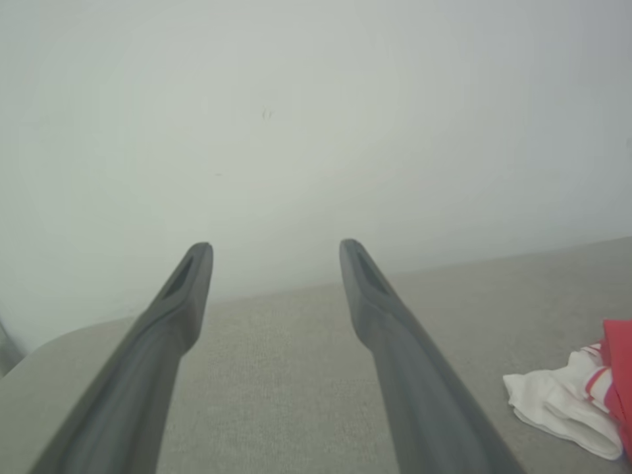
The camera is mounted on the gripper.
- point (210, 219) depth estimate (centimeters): 60.2
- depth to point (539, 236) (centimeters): 69.5
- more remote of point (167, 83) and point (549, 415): point (167, 83)
